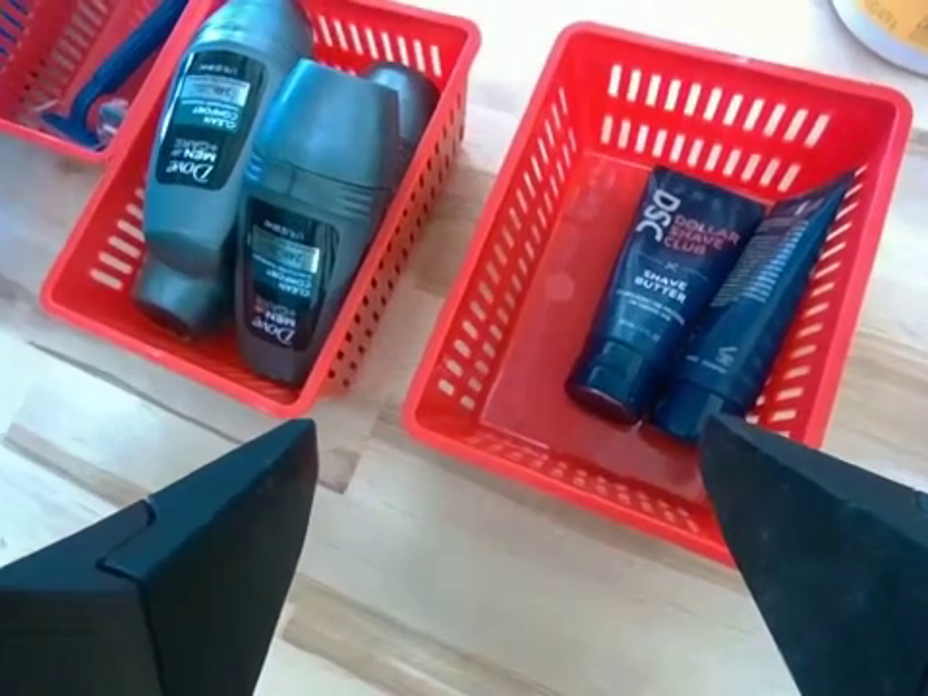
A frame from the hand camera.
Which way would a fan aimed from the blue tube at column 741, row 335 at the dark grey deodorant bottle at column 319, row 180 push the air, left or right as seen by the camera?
Left

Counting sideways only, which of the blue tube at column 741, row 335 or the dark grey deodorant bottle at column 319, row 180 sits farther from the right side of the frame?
The dark grey deodorant bottle

